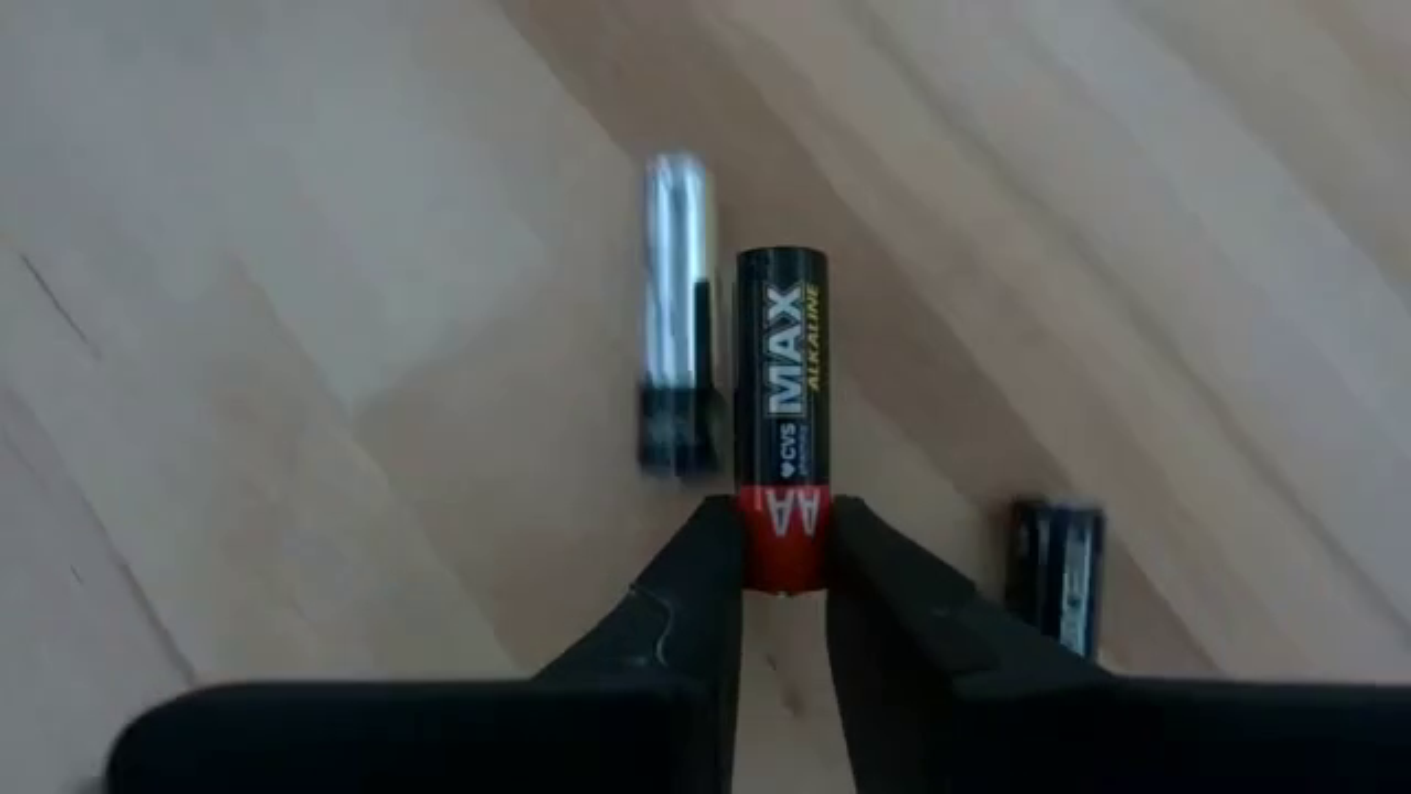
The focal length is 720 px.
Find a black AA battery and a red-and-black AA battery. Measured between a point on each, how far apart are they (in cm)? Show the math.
Black AA battery: pixel (1054, 541), depth ≈ 11.0 cm
Red-and-black AA battery: pixel (781, 279), depth ≈ 10.2 cm
Gap across the image ≈ 5.8 cm
Depth gap = 11.0 - 10.2 = 0.8 cm
Total distance = √(gap across the image² + depth gap²) = √(5.8² + 0.8²) = 5.9 cm
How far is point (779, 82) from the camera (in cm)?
12.8
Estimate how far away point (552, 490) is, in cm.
12.3
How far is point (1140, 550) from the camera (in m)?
0.117
